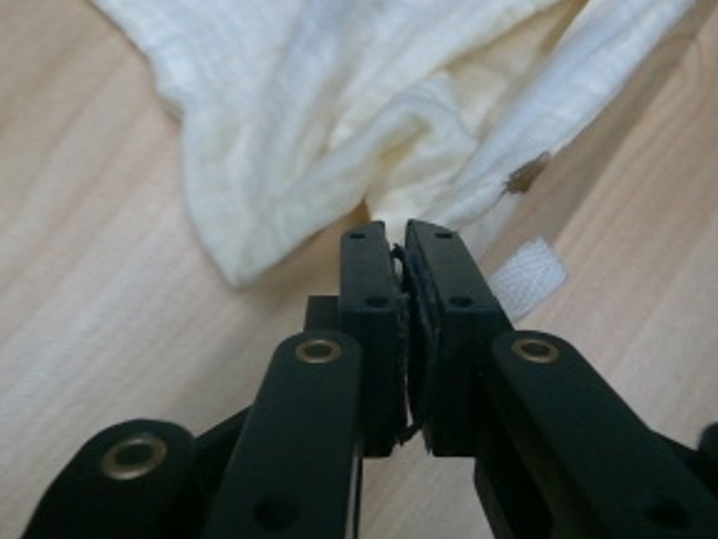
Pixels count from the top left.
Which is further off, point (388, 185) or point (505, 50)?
point (505, 50)
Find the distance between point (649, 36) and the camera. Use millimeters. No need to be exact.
156 mm
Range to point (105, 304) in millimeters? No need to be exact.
140 mm
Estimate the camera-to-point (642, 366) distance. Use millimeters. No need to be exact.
144 mm
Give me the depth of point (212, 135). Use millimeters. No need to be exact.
156 mm
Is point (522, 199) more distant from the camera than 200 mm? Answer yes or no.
no
